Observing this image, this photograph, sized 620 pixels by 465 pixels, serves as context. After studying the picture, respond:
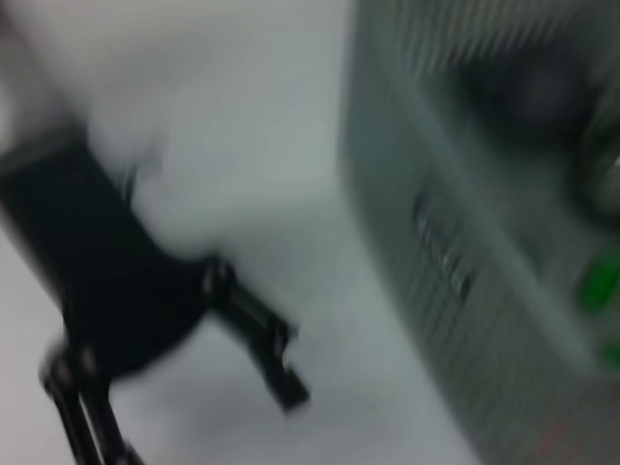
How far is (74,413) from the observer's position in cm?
28.6

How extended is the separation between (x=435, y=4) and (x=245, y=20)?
0.161 meters

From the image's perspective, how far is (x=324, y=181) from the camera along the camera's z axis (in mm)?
502

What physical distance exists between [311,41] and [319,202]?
142mm

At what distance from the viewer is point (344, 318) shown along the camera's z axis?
1.488 feet

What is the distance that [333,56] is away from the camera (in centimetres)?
55.8

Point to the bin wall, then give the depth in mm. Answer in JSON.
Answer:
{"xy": [473, 271], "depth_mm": 340}

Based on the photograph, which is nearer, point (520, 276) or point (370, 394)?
point (520, 276)

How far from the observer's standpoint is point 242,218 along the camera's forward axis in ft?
1.596

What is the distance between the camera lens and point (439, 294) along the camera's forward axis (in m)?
0.385

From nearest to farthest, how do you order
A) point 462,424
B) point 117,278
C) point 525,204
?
point 117,278 < point 462,424 < point 525,204

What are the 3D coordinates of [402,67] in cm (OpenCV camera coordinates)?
(4.3, -7.6, 34.6)

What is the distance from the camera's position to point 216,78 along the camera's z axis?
21.41 inches

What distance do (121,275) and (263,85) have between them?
285 millimetres

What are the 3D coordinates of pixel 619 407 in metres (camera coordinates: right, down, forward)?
(0.112, 0.064, 0.270)

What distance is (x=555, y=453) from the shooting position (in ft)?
1.074

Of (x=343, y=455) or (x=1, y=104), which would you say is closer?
(x=1, y=104)

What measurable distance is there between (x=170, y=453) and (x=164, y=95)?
0.252 meters
